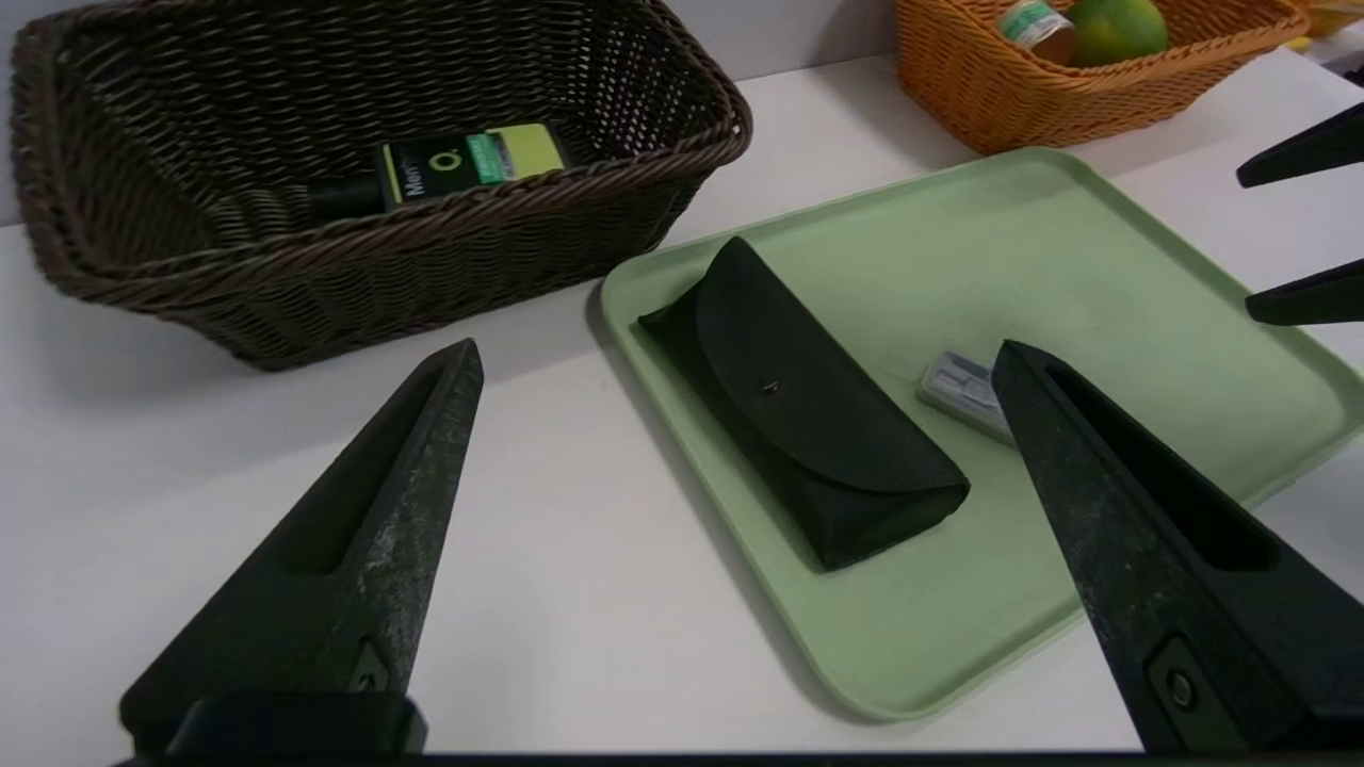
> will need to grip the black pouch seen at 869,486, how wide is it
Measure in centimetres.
Close to 6.6 centimetres.
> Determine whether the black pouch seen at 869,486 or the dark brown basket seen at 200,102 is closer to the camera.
The black pouch, I think.
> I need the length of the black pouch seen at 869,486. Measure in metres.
0.156 metres or so.
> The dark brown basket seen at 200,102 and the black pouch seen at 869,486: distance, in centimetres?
Just about 38.9 centimetres.
